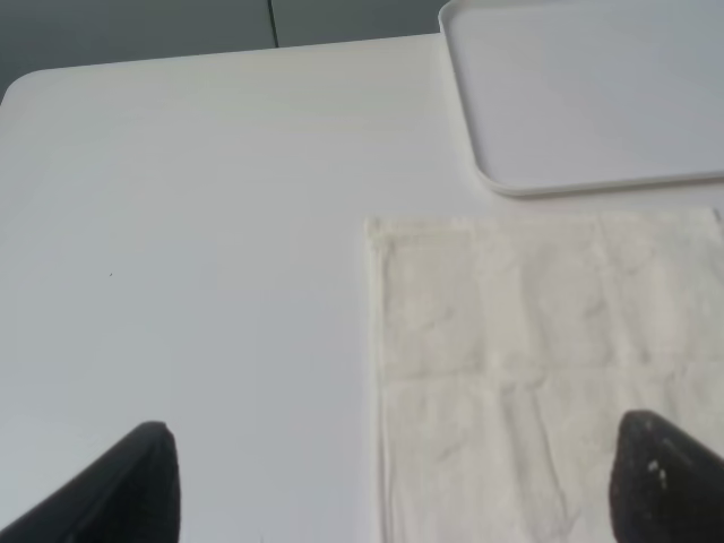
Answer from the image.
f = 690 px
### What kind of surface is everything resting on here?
A plain white tabletop

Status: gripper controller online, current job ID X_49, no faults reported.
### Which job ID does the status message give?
The current job ID is X_49.

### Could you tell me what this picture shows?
A cream cloth lies spread out on a white table near a pale tray with a raised rim, with two dark gripper fingertips at the bottom of the view.

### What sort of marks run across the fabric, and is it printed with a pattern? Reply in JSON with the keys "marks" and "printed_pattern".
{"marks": "creases and fold lines", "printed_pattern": false}

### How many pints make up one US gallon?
Eight pints

### Tell me if the cream towel seen at column 543, row 375 is farther away than the tray seen at column 588, row 102. Answer yes or no.
no

